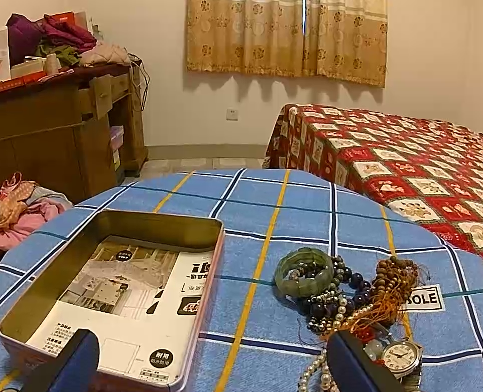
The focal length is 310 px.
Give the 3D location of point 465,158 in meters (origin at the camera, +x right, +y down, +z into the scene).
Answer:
(0.800, -0.173, 0.895)

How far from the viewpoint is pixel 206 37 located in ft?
6.368

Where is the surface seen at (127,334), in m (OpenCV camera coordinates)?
(-0.094, 0.114, 0.226)

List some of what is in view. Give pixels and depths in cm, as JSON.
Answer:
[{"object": "tin", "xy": [119, 297], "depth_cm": 26.5}]

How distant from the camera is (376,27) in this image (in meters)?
1.935

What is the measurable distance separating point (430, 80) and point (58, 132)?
2639 mm

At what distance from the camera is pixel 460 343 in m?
0.209

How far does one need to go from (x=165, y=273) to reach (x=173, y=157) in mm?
2122

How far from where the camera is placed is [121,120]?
1815 mm

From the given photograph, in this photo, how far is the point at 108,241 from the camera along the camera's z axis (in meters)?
0.339

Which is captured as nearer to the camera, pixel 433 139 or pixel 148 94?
pixel 433 139

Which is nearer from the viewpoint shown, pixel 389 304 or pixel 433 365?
pixel 433 365

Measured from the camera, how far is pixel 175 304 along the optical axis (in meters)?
0.262

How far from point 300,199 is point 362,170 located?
11.43 inches

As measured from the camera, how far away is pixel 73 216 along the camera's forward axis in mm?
384

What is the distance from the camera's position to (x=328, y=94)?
224.0cm

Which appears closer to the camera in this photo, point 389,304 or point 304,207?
point 389,304

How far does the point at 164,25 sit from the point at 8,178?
1470 mm
